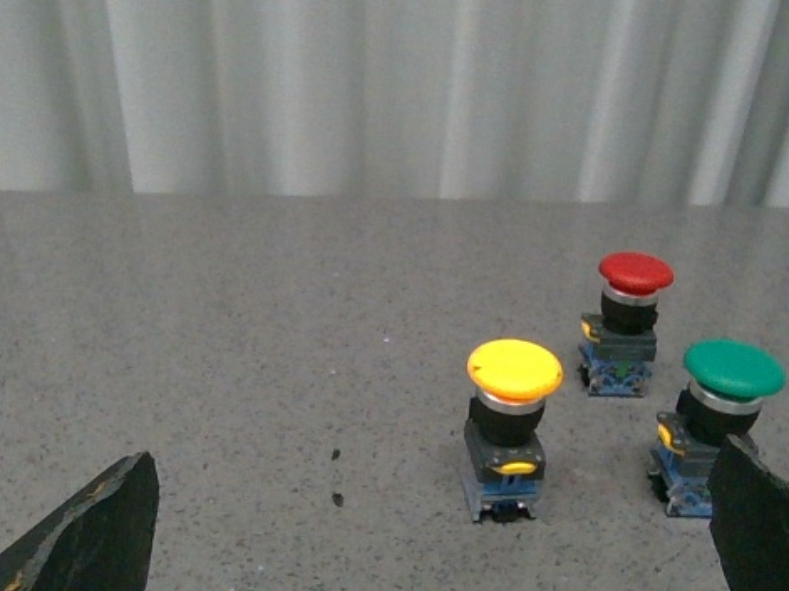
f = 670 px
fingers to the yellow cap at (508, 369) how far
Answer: Around 17.6 centimeters.
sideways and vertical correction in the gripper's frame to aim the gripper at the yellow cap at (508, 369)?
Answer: 5.1 centimeters to the right, 8.0 centimeters down.
